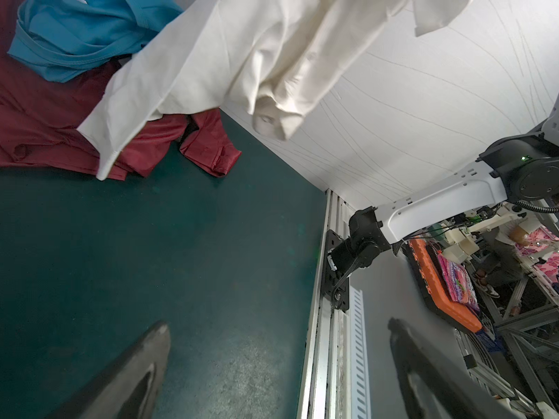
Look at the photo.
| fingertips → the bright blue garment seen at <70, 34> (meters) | 0.422 |
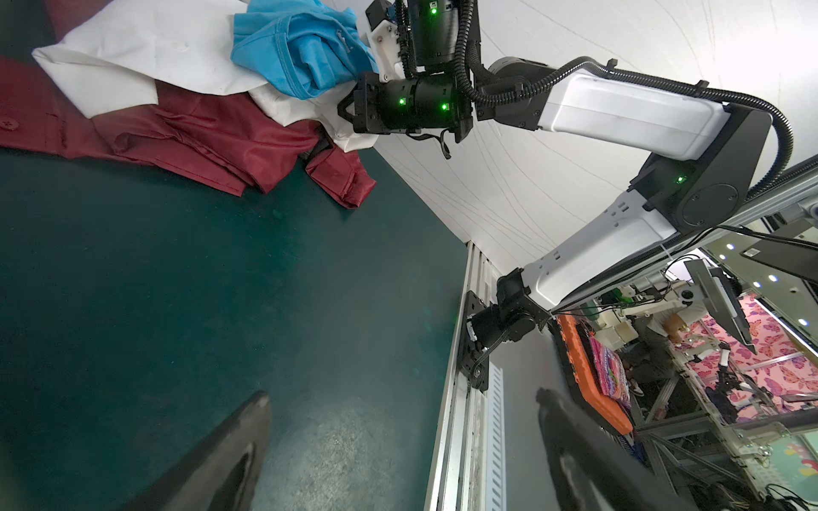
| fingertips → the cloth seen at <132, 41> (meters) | 0.447 |
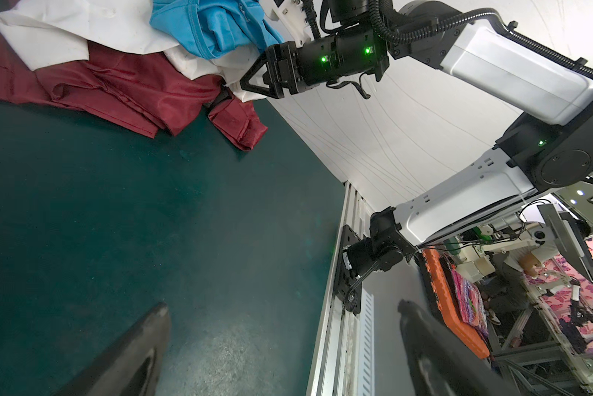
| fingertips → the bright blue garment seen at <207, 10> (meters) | 0.397 |
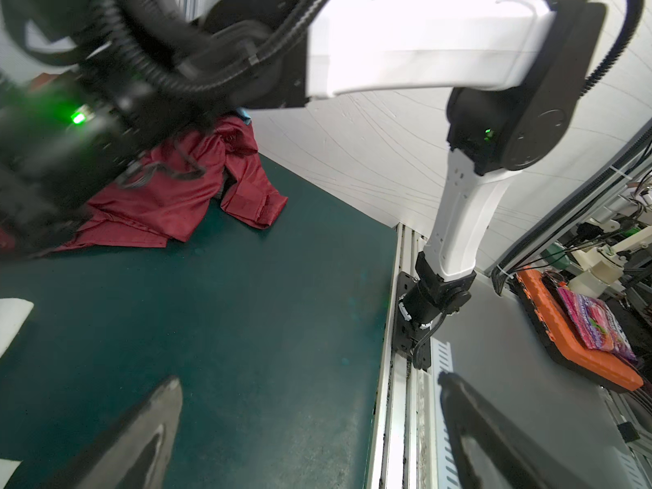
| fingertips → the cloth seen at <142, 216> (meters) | 0.410 |
